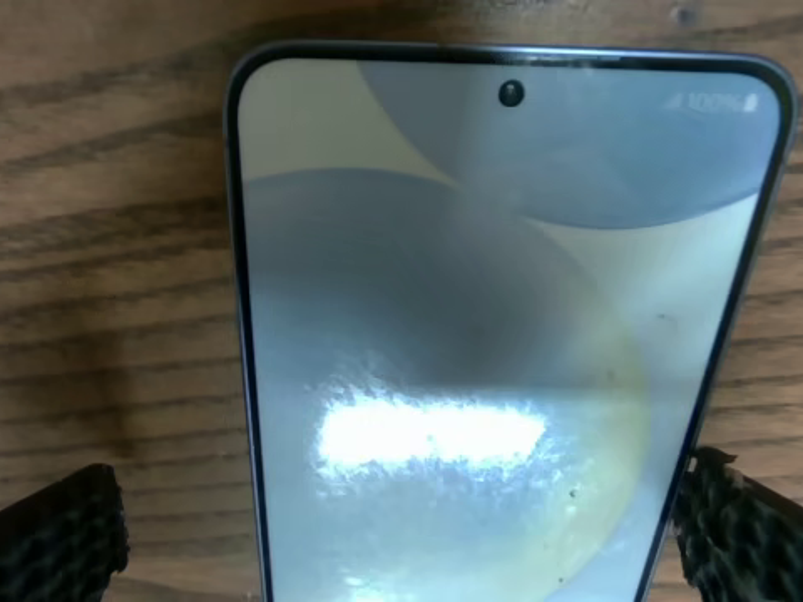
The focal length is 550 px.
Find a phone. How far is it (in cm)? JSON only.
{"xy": [501, 199], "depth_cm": 7.5}
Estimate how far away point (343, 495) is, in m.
0.096
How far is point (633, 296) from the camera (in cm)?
8.0
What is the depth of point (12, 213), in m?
0.085
